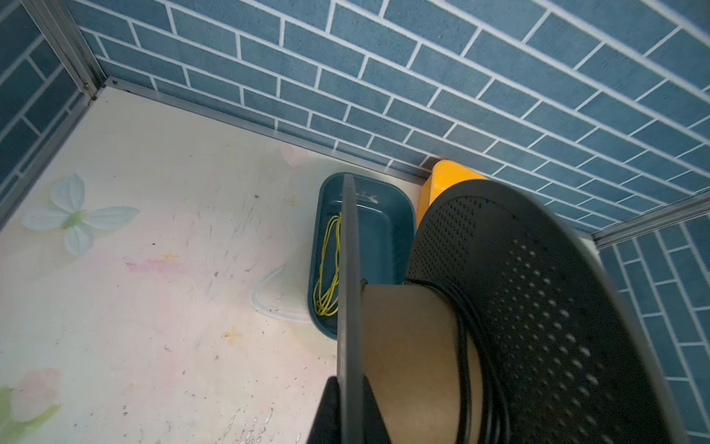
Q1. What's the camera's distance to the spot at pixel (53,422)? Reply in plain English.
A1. Looks like 26.0 centimetres.

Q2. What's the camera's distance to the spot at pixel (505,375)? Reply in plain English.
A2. Looks like 9.3 centimetres.

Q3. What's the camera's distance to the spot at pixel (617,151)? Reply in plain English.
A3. Looks like 46.0 centimetres.

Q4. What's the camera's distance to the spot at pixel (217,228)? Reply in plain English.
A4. Looks like 38.1 centimetres.

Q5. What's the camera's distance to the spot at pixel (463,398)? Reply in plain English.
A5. Looks like 9.5 centimetres.

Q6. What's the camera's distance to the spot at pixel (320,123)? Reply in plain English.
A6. Looks like 48.5 centimetres.

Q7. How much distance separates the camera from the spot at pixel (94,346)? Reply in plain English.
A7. It's roughly 29.2 centimetres from the lens.

